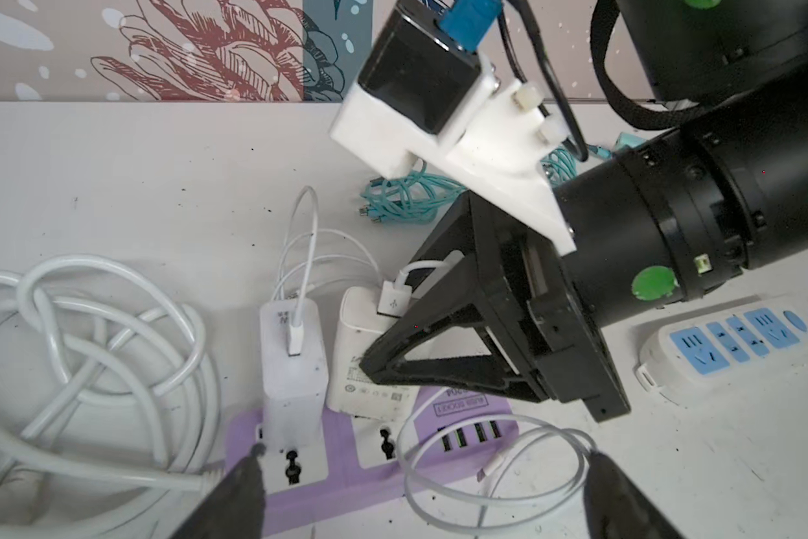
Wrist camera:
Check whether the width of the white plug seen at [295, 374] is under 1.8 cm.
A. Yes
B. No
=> B
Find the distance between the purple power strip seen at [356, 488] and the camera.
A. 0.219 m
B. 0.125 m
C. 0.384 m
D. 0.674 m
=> A
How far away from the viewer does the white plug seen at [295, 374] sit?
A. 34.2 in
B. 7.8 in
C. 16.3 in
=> B
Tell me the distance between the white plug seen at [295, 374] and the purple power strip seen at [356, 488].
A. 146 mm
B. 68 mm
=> B
